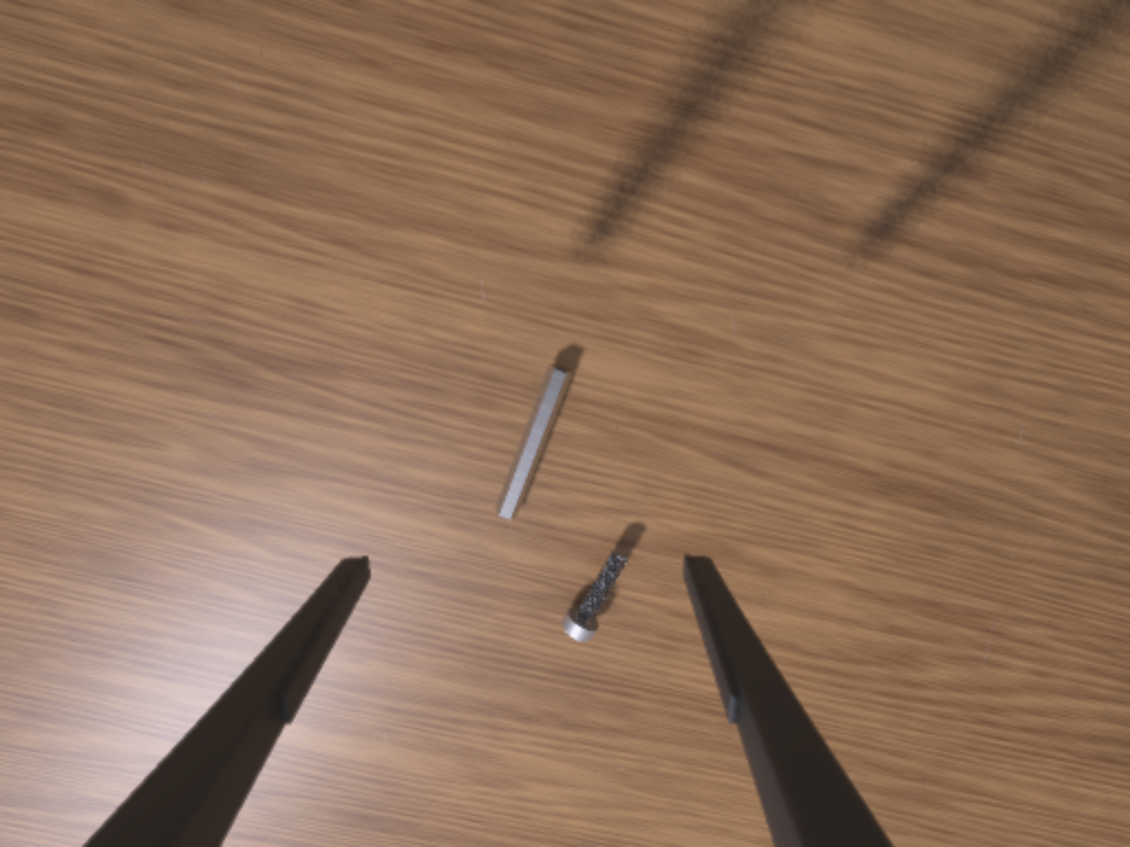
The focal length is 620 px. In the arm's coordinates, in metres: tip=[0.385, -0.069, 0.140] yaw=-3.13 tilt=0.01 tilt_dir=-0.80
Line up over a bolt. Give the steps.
Bolt: at (583, 614)
Spot straight below the gripper: (540, 459)
Gap right in the picture ≈ 0.013 m
Gap up in the picture ≈ -0.050 m
Picture right, in the arm's axes = (cos(yaw), sin(yaw)) = (cos(-3.13), sin(-3.13)) = (-1.000, -0.012)
Picture up, in the arm's axes = (-sin(yaw), cos(yaw)) = (0.012, -1.000)
Move = gap right * picture right + gap up * picture up = 0.013 * (-1.000, -0.012) + (-0.050) * (0.012, -1.000) = (-0.014, 0.050) m
Goal = tip + move = (0.385, -0.069) + (-0.014, 0.050) = (0.371, -0.019) m
Distance to move = sqrt((-0.014)^2 + 0.050^2) = 0.052 m
Already lined up (within 0.02 m)? 0.052 >= 0.02, so no
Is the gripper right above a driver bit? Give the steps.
Driver bit: at (532, 440)
Spot straight below the gripper: (540, 459)
Gap right in the picture ≈ -0.002 m
Gap up in the picture ≈ 0.009 m
Picture right, in the arm's axes = (cos(yaw), sin(yaw)) = (cos(-3.13), sin(-3.13)) = (-1.000, -0.012)
Picture up, in the arm's axes = (-sin(yaw), cos(yaw)) = (0.012, -1.000)
Move = gap right * picture right + gap up * picture up = -0.002 * (-1.000, -0.012) + 0.009 * (0.012, -1.000) = (0.002, -0.009) m
Goal = tip + move = (0.385, -0.069) + (0.002, -0.009) = (0.387, -0.078) m
Distance to move = sqrt(0.002^2 + (-0.009)^2) = 0.009 m
Lined up (within 0.02 m)? 0.009 < 0.02, so yes
